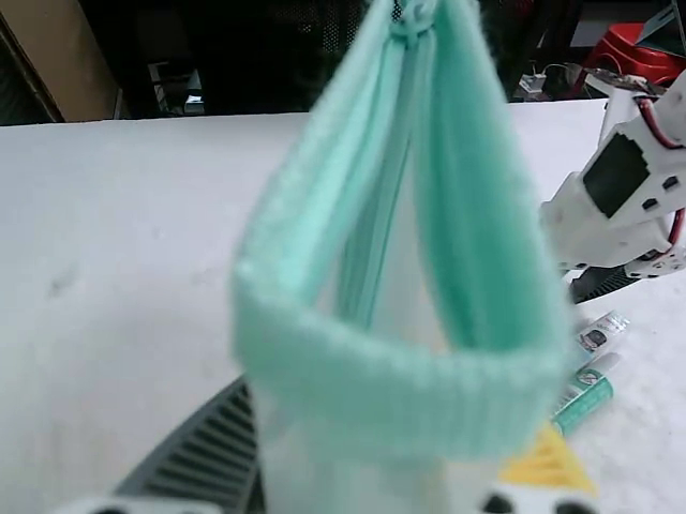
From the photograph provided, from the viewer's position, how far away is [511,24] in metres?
0.633

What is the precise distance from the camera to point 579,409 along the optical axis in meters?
0.267

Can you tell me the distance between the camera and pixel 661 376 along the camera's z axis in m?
0.296

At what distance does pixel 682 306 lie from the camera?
0.332 metres

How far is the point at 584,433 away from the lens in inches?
10.61

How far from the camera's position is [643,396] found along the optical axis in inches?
11.28

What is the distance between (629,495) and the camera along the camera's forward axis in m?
0.248

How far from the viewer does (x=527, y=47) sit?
0.653 metres

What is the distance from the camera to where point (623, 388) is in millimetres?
289
